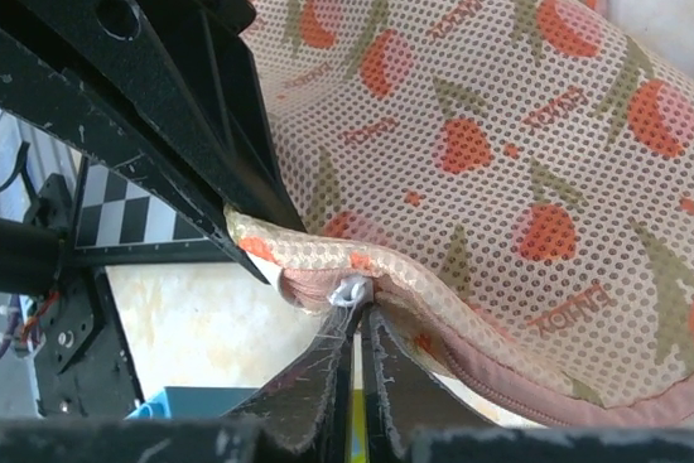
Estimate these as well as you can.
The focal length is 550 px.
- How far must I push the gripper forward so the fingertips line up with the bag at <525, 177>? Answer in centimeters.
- 4.4 cm more.
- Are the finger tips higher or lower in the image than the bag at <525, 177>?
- The finger tips are lower in the image.
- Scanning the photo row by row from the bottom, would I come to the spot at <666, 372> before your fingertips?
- Yes.
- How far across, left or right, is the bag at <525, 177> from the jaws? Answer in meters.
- 0.051 m right.
